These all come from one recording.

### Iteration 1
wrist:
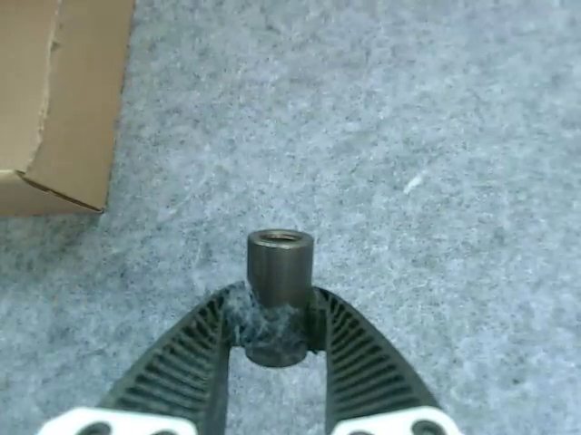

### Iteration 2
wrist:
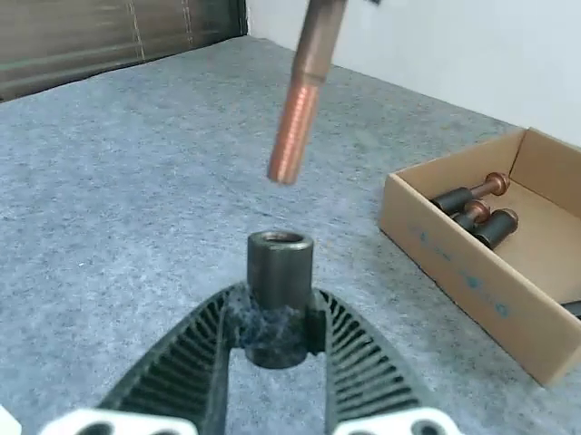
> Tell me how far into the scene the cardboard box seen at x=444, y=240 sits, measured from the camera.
It's about 25.4 cm away.
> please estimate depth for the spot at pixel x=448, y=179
It's roughly 32.8 cm from the lens.
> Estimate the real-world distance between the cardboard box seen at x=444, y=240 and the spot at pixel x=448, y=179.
9.0 cm or so.
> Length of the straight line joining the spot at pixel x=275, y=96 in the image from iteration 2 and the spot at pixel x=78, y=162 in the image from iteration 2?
Around 24.8 cm, point to point.
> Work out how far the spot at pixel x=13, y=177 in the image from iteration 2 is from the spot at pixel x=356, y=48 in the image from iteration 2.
Roughly 44.5 cm in a straight line.
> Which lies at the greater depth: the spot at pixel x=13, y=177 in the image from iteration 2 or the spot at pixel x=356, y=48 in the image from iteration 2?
Farther: the spot at pixel x=356, y=48 in the image from iteration 2
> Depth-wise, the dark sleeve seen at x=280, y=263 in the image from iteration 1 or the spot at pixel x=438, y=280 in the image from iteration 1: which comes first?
The dark sleeve seen at x=280, y=263 in the image from iteration 1 is nearer the lens.
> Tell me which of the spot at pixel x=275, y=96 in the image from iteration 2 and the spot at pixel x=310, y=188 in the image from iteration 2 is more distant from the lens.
That would be the spot at pixel x=275, y=96 in the image from iteration 2.
